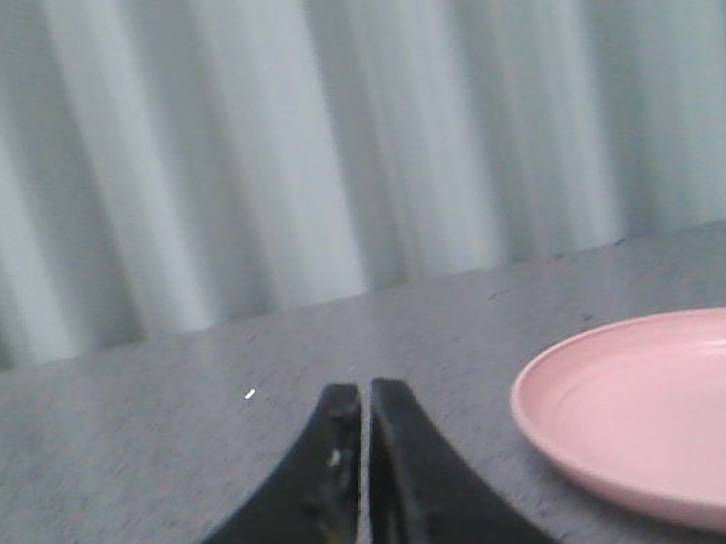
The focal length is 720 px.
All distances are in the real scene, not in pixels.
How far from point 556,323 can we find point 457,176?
0.235 meters

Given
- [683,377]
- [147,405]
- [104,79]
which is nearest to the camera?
[683,377]

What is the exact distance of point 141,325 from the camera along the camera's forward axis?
71.2 cm

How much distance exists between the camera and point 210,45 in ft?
2.169

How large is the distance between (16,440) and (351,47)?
17.13 inches

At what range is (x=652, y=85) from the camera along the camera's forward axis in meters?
0.704

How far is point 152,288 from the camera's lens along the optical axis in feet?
2.315

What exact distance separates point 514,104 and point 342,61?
172 mm

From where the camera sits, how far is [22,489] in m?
0.420

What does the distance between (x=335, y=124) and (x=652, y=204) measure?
13.06 inches

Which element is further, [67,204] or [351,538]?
[67,204]

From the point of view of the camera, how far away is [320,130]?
0.688m

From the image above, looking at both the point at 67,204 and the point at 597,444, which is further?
the point at 67,204

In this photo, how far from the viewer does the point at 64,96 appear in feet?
2.154

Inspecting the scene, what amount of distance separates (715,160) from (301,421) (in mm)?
527

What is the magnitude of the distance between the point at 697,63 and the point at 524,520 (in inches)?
29.01

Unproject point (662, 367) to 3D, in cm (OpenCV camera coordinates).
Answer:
(16.5, 5.2, 40.0)

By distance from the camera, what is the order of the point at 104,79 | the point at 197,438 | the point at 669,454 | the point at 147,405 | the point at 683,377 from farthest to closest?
the point at 104,79
the point at 147,405
the point at 197,438
the point at 683,377
the point at 669,454

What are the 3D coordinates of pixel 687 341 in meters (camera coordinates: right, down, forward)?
(0.185, 0.039, 0.415)

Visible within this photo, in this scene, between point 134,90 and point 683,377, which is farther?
point 134,90

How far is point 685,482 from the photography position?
11.87 inches

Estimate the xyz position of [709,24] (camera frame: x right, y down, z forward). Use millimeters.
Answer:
(333, -239, 695)

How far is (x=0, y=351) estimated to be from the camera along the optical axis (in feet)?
2.299
